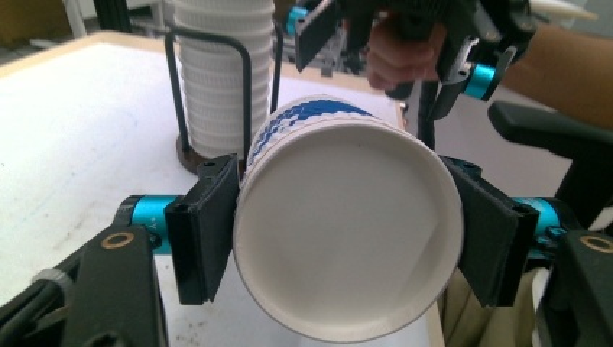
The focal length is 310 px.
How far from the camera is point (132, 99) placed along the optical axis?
1.284ft

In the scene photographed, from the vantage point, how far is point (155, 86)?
42.7cm

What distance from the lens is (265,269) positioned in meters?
0.08

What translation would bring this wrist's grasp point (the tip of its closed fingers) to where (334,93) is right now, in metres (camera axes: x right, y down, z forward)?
(0.034, -0.132, 0.374)

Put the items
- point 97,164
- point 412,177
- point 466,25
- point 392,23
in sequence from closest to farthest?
point 412,177, point 466,25, point 392,23, point 97,164

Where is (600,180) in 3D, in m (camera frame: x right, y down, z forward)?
(0.364, 0.008, 0.386)

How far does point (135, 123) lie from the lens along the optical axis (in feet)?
1.15

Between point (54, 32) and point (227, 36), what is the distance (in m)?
2.63

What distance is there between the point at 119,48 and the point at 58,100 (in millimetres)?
193

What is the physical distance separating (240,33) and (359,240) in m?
0.20

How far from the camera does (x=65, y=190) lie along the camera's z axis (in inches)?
10.28

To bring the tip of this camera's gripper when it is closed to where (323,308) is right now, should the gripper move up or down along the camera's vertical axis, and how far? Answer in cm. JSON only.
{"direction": "down", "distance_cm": 2.9}

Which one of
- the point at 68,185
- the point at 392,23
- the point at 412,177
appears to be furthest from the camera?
the point at 68,185

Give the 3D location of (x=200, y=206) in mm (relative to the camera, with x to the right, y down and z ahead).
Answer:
(-24, 7, 72)

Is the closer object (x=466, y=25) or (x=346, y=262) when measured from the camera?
(x=346, y=262)

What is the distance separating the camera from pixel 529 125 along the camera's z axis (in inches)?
14.30

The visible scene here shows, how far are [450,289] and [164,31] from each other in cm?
282.7

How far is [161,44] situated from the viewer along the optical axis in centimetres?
55.9

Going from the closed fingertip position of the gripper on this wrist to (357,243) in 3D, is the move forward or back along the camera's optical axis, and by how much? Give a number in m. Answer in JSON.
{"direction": "back", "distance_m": 0.034}

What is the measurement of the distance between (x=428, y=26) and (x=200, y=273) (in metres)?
0.21

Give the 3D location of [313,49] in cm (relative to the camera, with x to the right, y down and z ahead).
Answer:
(0.4, -7.1, 18.0)

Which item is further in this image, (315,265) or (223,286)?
(223,286)

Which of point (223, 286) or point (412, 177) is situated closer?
point (412, 177)

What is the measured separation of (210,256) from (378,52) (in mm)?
205

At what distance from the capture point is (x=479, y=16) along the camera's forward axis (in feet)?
0.54

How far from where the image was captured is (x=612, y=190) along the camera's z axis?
0.39 metres

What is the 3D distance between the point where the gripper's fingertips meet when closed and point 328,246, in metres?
0.04
